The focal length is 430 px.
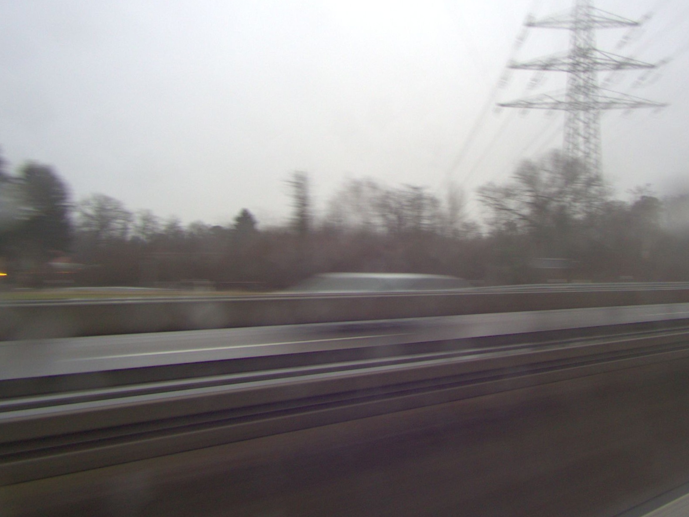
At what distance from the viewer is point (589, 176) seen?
50.3 meters

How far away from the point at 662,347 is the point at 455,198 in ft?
222

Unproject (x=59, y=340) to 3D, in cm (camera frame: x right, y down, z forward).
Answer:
(-151, 41, 239)

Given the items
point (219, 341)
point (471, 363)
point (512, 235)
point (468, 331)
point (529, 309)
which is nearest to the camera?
point (219, 341)

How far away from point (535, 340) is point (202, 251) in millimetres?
53466

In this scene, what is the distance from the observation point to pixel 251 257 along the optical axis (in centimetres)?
5030

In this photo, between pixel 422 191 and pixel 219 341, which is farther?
pixel 422 191

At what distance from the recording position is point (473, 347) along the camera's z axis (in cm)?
432

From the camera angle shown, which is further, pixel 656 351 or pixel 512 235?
pixel 512 235

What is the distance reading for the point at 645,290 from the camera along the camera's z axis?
5.07m

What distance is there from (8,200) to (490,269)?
63917 mm

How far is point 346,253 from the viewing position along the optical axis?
151ft

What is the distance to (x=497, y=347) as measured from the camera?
13.4 feet

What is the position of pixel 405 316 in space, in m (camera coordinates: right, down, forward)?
(0.49, 0.45, 3.45)

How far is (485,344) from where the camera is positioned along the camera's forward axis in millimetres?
4331

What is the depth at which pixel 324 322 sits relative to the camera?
3.04 m

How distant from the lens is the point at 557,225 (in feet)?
174

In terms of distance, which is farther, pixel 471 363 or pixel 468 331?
pixel 468 331

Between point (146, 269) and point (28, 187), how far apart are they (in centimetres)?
3813

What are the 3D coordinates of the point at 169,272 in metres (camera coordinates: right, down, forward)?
(-21.13, 1.68, 54.08)

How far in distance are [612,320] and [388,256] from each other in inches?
1721

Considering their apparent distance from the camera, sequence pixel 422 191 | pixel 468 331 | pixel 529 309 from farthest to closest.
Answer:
pixel 422 191, pixel 468 331, pixel 529 309

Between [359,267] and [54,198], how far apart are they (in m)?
55.9
